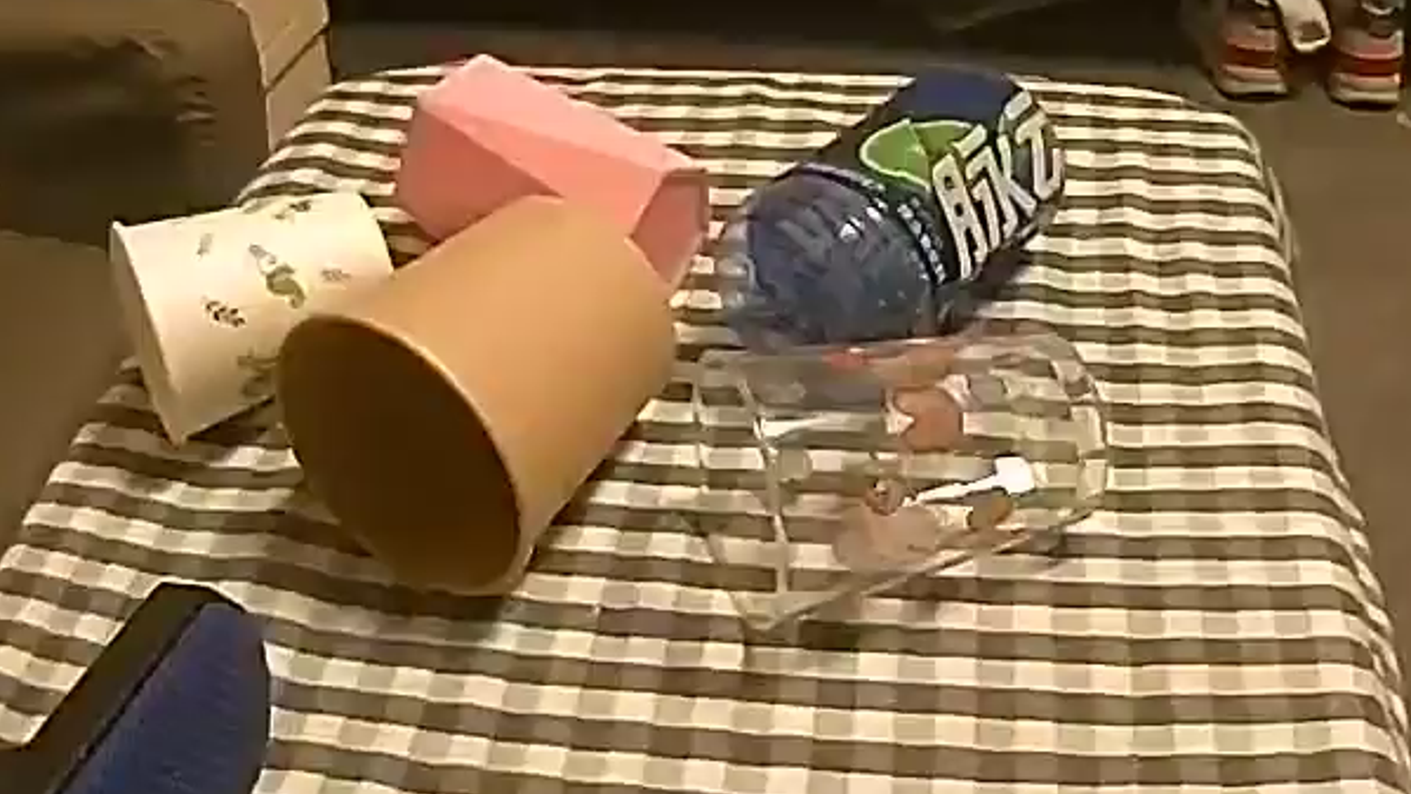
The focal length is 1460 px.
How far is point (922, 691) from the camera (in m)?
0.35
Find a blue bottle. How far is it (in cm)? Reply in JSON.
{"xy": [898, 225], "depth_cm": 42.7}
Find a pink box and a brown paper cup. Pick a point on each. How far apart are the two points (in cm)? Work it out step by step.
Pink box: pixel (493, 140), depth ≈ 46.9 cm
Brown paper cup: pixel (401, 437), depth ≈ 38.8 cm
Offset in the image plane ≈ 8.6 cm
Depth offset = 46.9 − 38.8 = 8.1 cm
Total distance = √(offset in the image plane² + depth offset²) = √(8.6² + 8.1²) = 11.8 cm
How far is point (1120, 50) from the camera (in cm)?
169.8
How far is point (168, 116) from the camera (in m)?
0.82
